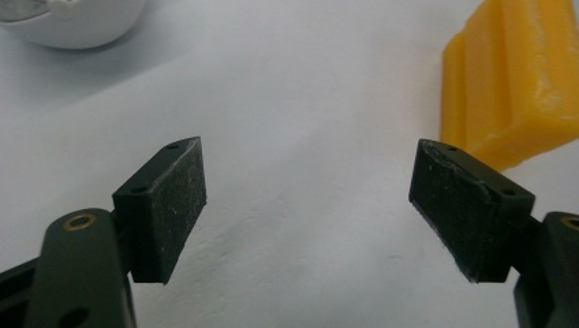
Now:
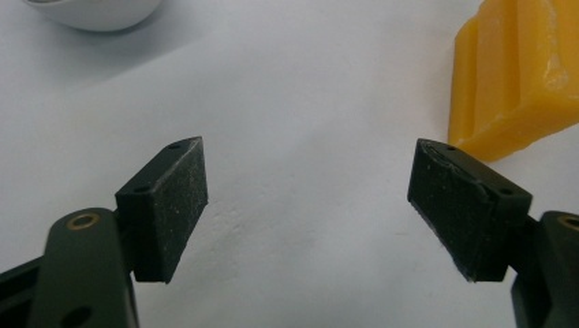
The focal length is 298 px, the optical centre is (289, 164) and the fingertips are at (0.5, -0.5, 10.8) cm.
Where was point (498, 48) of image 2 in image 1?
[487, 65]
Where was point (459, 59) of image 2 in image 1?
[447, 74]
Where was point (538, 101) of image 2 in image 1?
[531, 121]
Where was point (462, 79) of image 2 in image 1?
[451, 95]
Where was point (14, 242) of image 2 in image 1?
out of view
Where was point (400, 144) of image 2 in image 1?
[391, 159]
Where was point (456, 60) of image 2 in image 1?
[445, 76]
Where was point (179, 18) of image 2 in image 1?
[159, 34]
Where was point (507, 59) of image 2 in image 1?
[496, 77]
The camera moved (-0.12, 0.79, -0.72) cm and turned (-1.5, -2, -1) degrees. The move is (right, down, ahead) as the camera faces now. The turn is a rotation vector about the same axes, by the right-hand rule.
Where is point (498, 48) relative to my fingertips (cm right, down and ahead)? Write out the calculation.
Match in image 1: (487, 65)
Lens distortion: small
Corrected for the turn = (487, 65) rotated by (1.5, 2, 1) degrees = (506, 57)
Disparity in y = 57 - 48 = 9 px, too small to triangulate
Estimated depth ≈ 16.4 cm
Right of the camera ≈ 11.6 cm
Down from the camera ≈ -6.5 cm
Offset = (right, down, depth) - fingertips = (11.6, -6.5, 16.4) - (0.5, -0.5, 10.8) = (11.1, -6.0, 5.6) cm
Is that point where the fingertips would close? no
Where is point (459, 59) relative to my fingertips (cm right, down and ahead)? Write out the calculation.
Match in image 1: (447, 74)
Lens distortion: small
Corrected for the turn = (447, 74) rotated by (1.5, 2, 1) degrees = (464, 67)
Disparity in y = 67 - 59 = 8 px, too small to triangulate
Estimated depth ≈ 20.6 cm
Right of the camera ≈ 11.9 cm
Down from the camera ≈ -7.3 cm
Offset = (right, down, depth) - fingertips = (11.9, -7.3, 20.6) - (0.5, -0.5, 10.8) = (11.4, -6.8, 9.8) cm
Is that point where the fingertips would close? no
